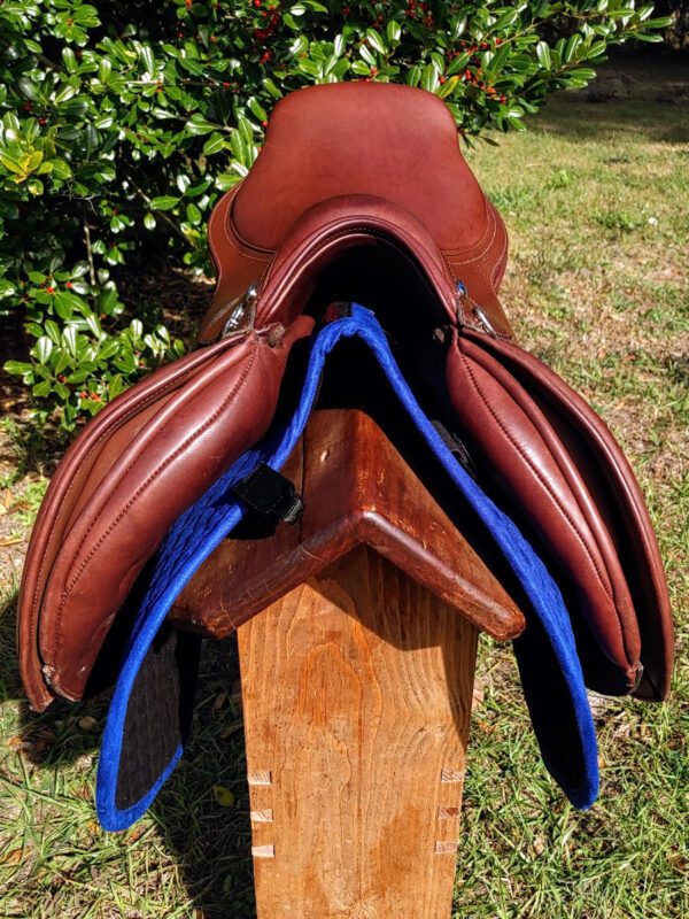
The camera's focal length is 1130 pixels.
Operator: Calculate the distance from the saddle flap @ column 572, row 504 to the brown leather saddle @ column 450, row 340.
1: 36 millimetres
2: 189 millimetres
3: 109 millimetres
4: 63 millimetres
Robot: 2
Operator: Could you tell me whether the brown leather saddle @ column 450, row 340 would fit into a gap 200 millimetres wide?
1: No
2: Yes
Robot: 1
Operator: What distance is the saddle flap @ column 572, row 504 from the camera at?
1: 6126 millimetres
2: 989 millimetres
3: 3336 millimetres
4: 1817 millimetres
Robot: 2
